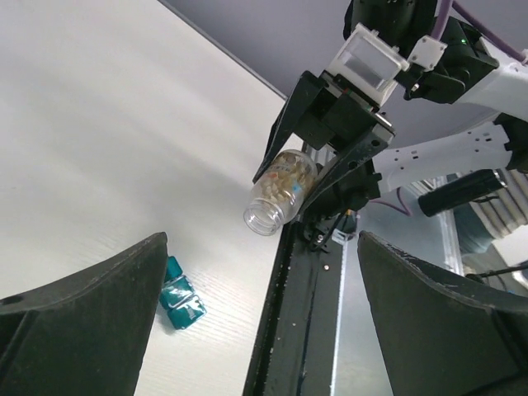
The bottle near [279, 193] has a width of 4.8 cm.
The bottle near [279, 193] appears at a camera distance of 30.4 cm.
